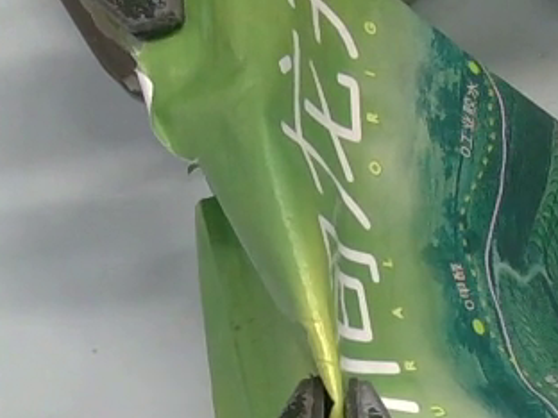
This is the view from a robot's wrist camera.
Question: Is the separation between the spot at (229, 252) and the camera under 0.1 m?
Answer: No

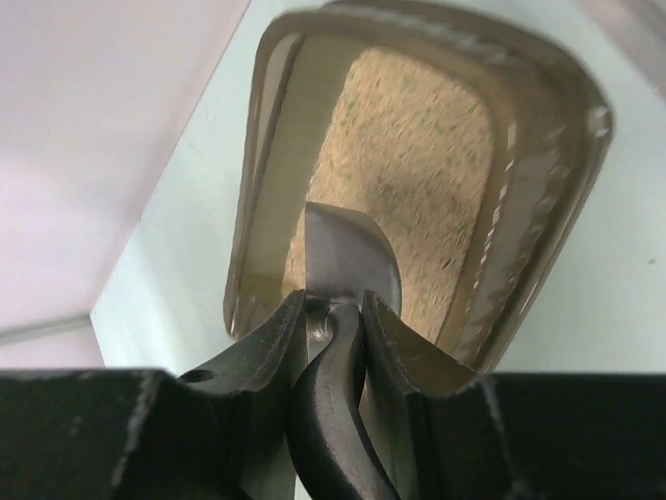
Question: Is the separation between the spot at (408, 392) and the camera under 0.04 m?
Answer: No

